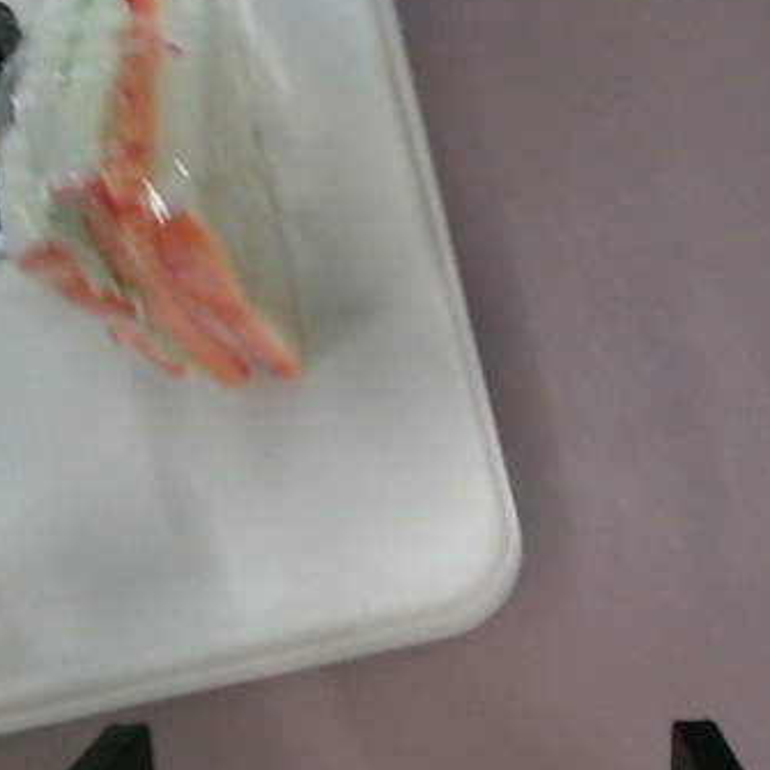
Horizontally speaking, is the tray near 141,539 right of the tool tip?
no
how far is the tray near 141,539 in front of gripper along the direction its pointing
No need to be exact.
Roughly 16 cm.
